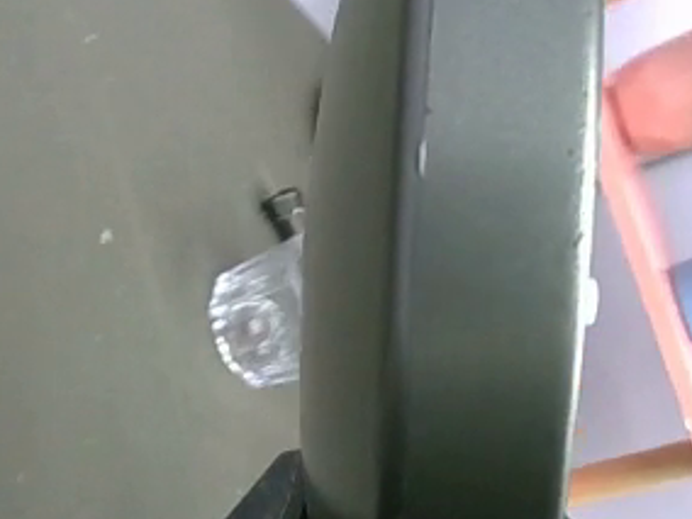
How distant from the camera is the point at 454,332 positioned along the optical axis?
6.9 cm

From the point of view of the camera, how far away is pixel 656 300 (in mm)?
629

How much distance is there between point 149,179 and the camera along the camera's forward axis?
0.485m

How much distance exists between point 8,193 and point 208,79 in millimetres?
211

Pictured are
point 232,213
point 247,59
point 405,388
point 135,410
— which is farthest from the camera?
point 247,59

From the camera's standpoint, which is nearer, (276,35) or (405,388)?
(405,388)

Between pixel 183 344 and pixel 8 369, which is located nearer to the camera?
pixel 8 369

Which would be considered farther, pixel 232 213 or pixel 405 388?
pixel 232 213

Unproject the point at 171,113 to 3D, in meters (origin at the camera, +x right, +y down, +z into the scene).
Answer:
(-0.093, -0.078, 0.527)

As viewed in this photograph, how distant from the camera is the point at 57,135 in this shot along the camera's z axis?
1.412 ft

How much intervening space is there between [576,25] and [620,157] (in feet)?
1.995

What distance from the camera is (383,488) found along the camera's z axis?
0.236 feet

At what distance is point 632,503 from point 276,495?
0.847 m

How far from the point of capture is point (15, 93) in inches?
16.33

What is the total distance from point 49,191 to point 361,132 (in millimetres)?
355

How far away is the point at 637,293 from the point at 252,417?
0.594 meters

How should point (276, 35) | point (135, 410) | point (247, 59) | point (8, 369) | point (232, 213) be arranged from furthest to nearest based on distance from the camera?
point (276, 35)
point (247, 59)
point (232, 213)
point (135, 410)
point (8, 369)

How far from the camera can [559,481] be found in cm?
7.1

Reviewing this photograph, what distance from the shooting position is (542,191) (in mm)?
69

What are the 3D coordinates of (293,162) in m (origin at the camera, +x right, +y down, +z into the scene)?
(-0.034, -0.064, 0.647)

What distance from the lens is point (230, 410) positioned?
0.475 m

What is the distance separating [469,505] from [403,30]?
36 mm

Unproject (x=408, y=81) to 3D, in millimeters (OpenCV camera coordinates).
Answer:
(5, -13, 71)
